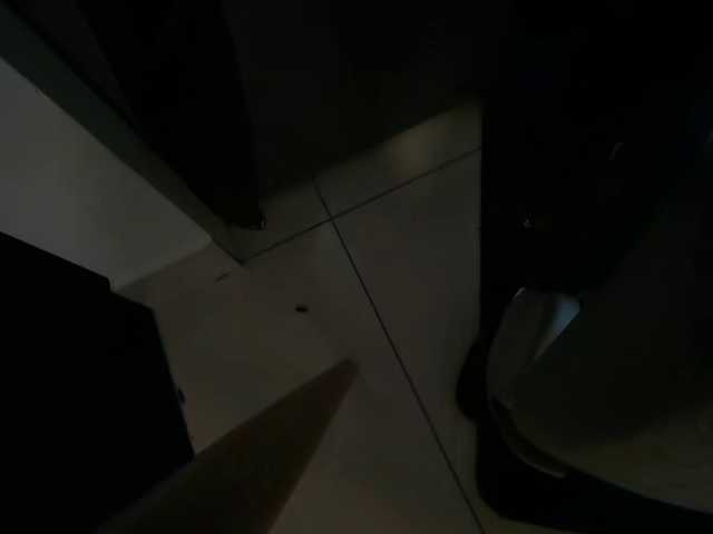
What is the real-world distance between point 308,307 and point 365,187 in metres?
0.236

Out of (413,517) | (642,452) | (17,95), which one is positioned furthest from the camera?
(413,517)

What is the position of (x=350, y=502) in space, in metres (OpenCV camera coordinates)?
(-0.011, 0.319, 0.609)

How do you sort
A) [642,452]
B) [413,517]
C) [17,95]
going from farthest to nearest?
[413,517], [17,95], [642,452]

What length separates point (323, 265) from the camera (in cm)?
73.7

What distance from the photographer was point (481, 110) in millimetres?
801

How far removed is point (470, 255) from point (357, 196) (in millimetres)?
221

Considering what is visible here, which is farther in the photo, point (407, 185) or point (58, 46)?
point (407, 185)

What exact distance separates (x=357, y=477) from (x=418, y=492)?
0.287 feet

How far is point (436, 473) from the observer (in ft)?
1.991

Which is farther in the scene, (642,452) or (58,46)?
(58,46)

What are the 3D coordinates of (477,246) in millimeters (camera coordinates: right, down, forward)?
(194, -45, 714)

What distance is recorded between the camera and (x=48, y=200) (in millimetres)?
475

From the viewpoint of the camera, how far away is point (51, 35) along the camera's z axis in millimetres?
402

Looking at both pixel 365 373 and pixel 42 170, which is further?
pixel 365 373

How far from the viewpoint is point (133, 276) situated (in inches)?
25.99

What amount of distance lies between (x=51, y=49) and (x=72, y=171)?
0.116 metres

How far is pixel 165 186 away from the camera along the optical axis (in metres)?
0.575

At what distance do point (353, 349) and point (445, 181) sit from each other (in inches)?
12.92

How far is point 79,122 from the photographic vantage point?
420mm

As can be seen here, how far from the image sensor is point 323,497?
2.020 feet

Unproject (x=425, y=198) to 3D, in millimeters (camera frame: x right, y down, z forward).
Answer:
(115, -130, 755)

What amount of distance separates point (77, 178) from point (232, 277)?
315 mm
